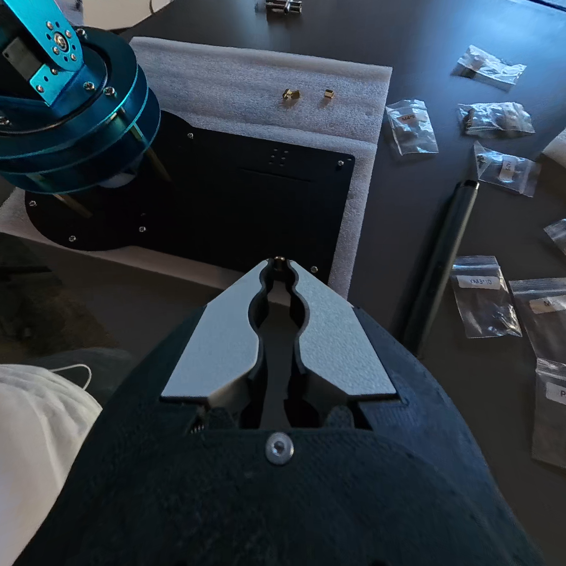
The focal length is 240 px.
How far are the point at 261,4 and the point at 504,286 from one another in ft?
1.44

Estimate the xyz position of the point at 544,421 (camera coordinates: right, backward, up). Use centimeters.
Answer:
(16.2, -14.7, -8.6)

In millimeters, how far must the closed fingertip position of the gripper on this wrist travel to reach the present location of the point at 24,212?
239

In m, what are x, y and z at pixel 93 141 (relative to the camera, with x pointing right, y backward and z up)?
(-0.112, -0.140, 0.084)

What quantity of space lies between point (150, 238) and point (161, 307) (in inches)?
2.21

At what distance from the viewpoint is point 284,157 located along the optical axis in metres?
0.21

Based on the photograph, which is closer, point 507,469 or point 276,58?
point 507,469

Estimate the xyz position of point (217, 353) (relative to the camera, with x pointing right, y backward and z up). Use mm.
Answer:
(-21, -76, -23)

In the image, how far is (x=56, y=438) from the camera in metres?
0.15

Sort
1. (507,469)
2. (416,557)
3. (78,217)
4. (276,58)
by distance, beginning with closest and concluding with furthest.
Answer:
1. (416,557)
2. (507,469)
3. (78,217)
4. (276,58)

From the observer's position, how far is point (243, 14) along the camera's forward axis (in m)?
0.31

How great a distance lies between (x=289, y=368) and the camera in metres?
0.16

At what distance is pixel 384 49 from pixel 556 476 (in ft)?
1.34

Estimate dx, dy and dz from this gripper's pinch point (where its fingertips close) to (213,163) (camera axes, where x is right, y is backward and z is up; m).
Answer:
(-0.060, -0.059, 0.093)

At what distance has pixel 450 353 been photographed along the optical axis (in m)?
0.16

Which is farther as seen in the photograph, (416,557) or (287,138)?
(287,138)

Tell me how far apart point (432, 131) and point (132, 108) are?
0.831ft

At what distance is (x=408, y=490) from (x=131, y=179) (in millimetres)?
259

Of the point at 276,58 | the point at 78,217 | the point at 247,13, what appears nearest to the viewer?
the point at 78,217

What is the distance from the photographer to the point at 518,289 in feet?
0.58

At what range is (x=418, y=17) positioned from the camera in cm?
29.2

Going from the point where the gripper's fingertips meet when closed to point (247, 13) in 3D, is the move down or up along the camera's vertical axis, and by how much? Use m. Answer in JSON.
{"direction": "up", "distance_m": 0.335}

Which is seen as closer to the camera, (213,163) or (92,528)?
(92,528)

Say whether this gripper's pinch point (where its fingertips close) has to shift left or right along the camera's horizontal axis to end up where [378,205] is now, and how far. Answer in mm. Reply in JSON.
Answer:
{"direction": "right", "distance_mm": 84}

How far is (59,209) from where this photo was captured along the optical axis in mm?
200

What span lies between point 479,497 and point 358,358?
1.44 inches

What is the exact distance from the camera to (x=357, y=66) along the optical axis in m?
0.26
